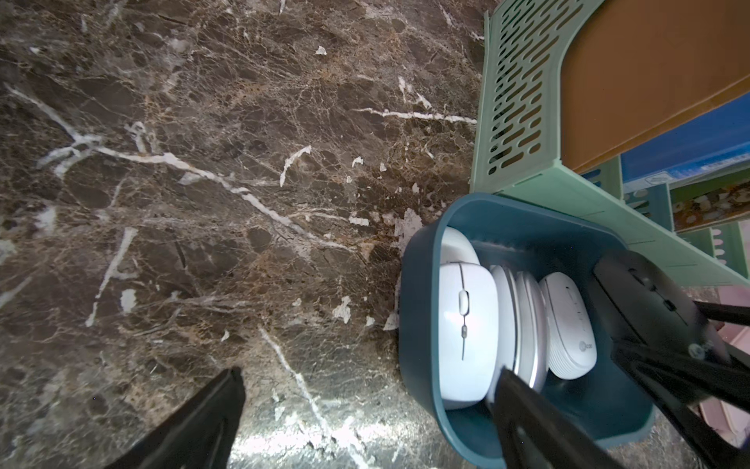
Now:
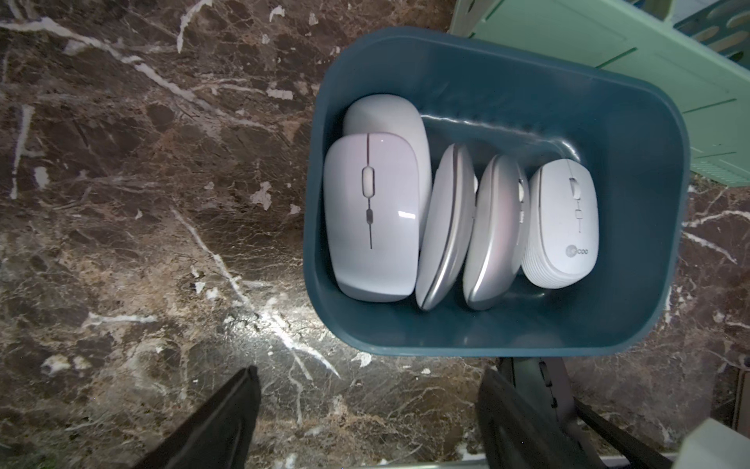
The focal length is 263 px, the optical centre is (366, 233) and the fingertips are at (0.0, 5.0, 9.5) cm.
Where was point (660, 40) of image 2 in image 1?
[619, 209]
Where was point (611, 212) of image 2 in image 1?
[595, 312]
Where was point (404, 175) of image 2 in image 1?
[489, 296]
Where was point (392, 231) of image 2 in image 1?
[479, 343]
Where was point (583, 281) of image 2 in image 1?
[591, 371]
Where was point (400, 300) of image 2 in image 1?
[473, 405]
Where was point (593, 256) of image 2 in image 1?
[595, 350]
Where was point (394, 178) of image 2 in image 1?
[481, 299]
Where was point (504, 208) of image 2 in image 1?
[537, 315]
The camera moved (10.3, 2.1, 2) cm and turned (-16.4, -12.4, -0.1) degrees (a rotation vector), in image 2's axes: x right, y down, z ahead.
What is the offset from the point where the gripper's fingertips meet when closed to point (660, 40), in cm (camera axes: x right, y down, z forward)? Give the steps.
Same point in image 1: (619, 209)
Lens distortion: small
Without the rotation = (619, 209) rotated by (16.4, 12.4, 0.1) degrees = (793, 108)
Disparity in x = 793 - 660 = 133 px
Pixels from centre = 793 - 366 = 427 px
Depth = (focal length × move right - pixels from centre × move ahead) / disparity = (263 × 10.3 - 427 × 2) / 133 = (2708.9 - 854) / 133 = 1854.9 / 133 = 13.9 cm
Right of the camera ≈ 15.6 cm
Down from the camera ≈ -9.6 cm
Offset = (right, down, depth) - fingertips = (15.6, -9.6, 13.9) - (0.0, 5.0, 9.5) = (15.6, -14.6, 4.4) cm
Between the fingers? no
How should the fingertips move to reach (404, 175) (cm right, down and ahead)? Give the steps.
Same point in image 1: (489, 296)
Lens distortion: small
Without the rotation = (489, 296) rotated by (16.4, 12.4, 0.1) degrees = (563, 223)
Disparity in x = 563 - 404 = 159 px
Pixels from centre = 563 - 366 = 197 px
Depth = (focal length × move right - pixels from centre × move ahead) / disparity = (263 × 10.3 - 197 × 2) / 159 = (2708.9 - 394) / 159 = 2314.9 / 159 = 14.6 cm
Right of the camera ≈ 2.1 cm
Down from the camera ≈ -3.0 cm
Offset = (right, down, depth) - fingertips = (2.1, -3.0, 14.6) - (0.0, 5.0, 9.5) = (2.1, -8.0, 5.1) cm
Between the fingers? no
